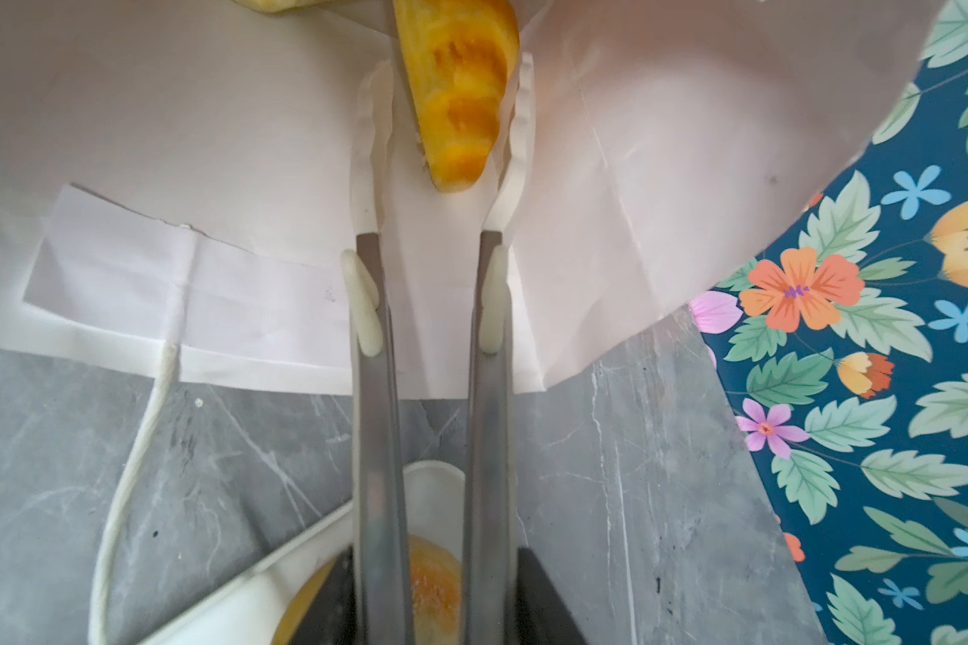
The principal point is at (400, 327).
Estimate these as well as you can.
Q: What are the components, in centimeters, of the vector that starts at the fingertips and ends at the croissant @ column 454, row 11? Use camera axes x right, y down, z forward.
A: 0.8, -16.3, 7.3
